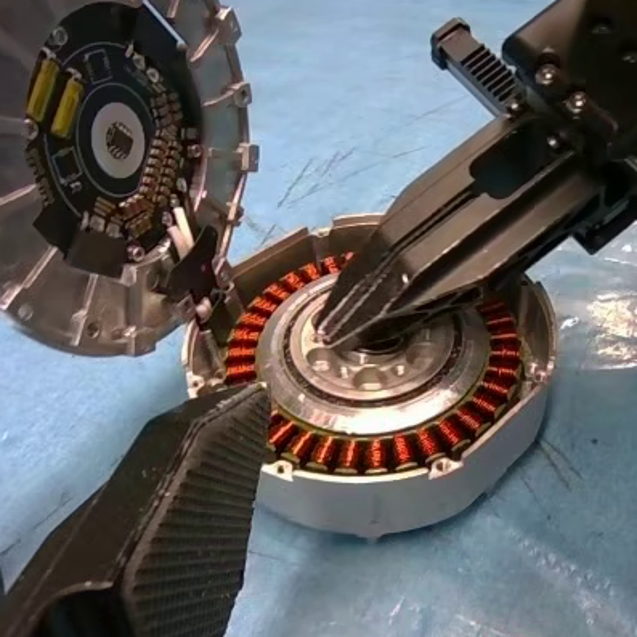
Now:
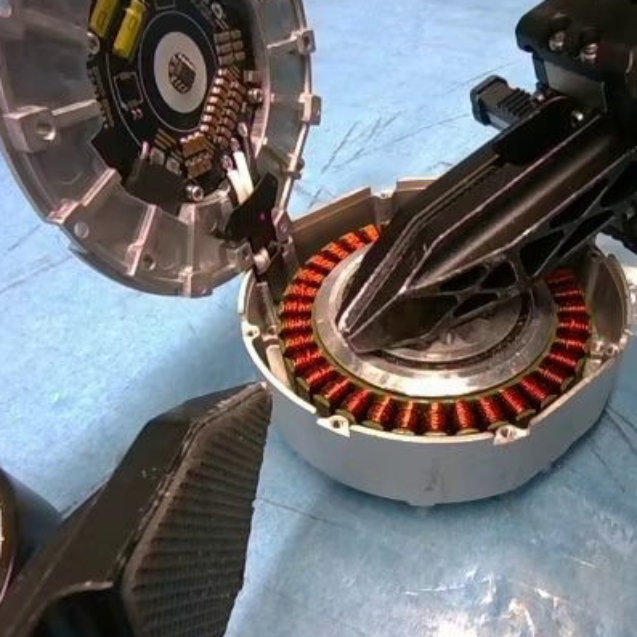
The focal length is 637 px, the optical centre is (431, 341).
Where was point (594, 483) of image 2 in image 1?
[521, 512]
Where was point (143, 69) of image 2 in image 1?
[81, 143]
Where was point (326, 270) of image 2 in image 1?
[268, 312]
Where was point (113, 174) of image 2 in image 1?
[54, 252]
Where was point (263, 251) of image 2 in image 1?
[205, 300]
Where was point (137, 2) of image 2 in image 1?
[73, 82]
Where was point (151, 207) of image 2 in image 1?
[93, 276]
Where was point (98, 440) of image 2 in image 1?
[50, 481]
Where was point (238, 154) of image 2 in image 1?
[177, 210]
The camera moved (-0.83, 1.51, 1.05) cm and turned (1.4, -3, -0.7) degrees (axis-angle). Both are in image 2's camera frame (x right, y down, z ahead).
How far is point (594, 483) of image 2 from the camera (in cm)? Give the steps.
In image 1: (521, 512)
Lens distortion: small
Corrected for the turn = (521, 512) rotated by (-1.4, 3, 0.7) degrees = (554, 532)
Disparity in y = 532 - 483 = 49 px
Pixels from centre = 532 - 341 = 191 px
Depth = (focal length * move down - pixels from centre * move ahead) / disparity = (637 * 1.51 - 191 * 1.05) / 49 = (961.87 - 200.55) / 49 = 761.32 / 49 = 15.5 cm
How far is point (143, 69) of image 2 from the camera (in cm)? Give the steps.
In image 1: (81, 143)
Lens distortion: small
Corrected for the turn = (81, 143) rotated by (-1.4, 3, 0.7) degrees = (128, 161)
Disparity in y = 161 - 69 = 92 px
Pixels from centre = 161 - 341 = -180 px
Depth = (focal length * move down - pixels from centre * move ahead) / disparity = (637 * 1.51 - (-180) * 1.05) / 92 = (961.87 - (-189)) / 92 = 1150.87 / 92 = 12.5 cm
